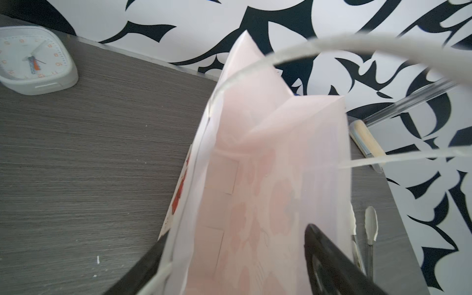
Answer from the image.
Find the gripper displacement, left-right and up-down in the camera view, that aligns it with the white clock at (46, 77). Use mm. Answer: 308 to the left, 55 up
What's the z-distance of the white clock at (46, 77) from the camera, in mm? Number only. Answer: 262
